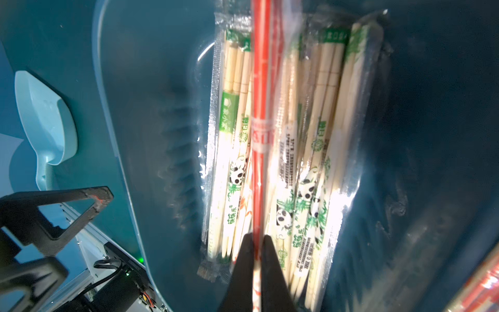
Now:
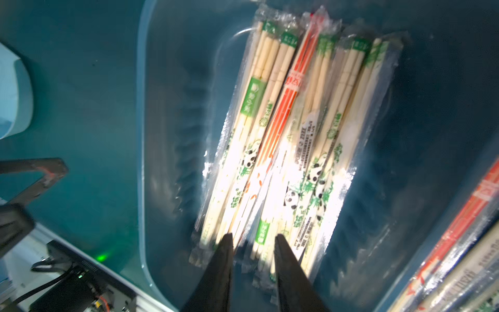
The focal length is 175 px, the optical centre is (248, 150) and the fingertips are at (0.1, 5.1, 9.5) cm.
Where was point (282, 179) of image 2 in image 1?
[272, 197]
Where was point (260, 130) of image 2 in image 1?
[241, 146]
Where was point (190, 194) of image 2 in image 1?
[193, 209]
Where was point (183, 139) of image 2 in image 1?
[176, 158]
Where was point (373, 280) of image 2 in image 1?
out of view
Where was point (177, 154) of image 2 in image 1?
[174, 171]
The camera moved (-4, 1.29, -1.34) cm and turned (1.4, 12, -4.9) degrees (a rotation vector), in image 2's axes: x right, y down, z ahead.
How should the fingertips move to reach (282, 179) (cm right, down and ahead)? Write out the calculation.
Match in image 1: (272, 197)
Lens distortion: small
Without the rotation = (272, 197) rotated by (-1.4, -12, 4.9) degrees = (231, 202)
Parallax in x = 231 − 282 = -51 px
Pixels from centre = 231 − 248 = -17 px
Depth = (focal length × move right − pixels from centre × move ahead) ÷ parallax = (175 × (-4) − (-17) × (-1.34)) ÷ (-51) = (-700 − 22.78) ÷ (-51) = -722.78 ÷ (-51) = 14.2 cm
Right of the camera ≈ 2.8 cm
Down from the camera ≈ 2.2 cm
From the fingertips = (right, down, depth) − fingertips = (2.8, 2.2, 14.2) − (0.1, 5.1, 9.5) = (2.7, -2.9, 4.7) cm
Between the fingers? no
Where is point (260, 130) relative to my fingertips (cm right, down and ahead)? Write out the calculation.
Match in image 1: (241, 146)
Lens distortion: small
Without the rotation = (241, 146) rotated by (-1.4, -12, 4.9) degrees = (204, 148)
Parallax in x = 204 − 260 = -56 px
Pixels from centre = 204 − 248 = -44 px
Depth = (focal length × move right − pixels from centre × move ahead) ÷ parallax = (175 × (-4) − (-44) × (-1.34)) ÷ (-56) = (-700 − 58.96) ÷ (-56) = -758.96 ÷ (-56) = 13.6 cm
Right of the camera = (x − centre x) × depth ÷ focal length = (260 − 248) × 13.6 ÷ 175 = 0.9 cm
Down from the camera = (y − centre y) × depth ÷ focal length = (130 − 150) × 13.6 ÷ 175 = -1.6 cm
From the fingertips = (right, down, depth) − fingertips = (0.9, -1.6, 13.6) − (0.1, 5.1, 9.5) = (0.8, -6.7, 4.1) cm
Between the fingers? no
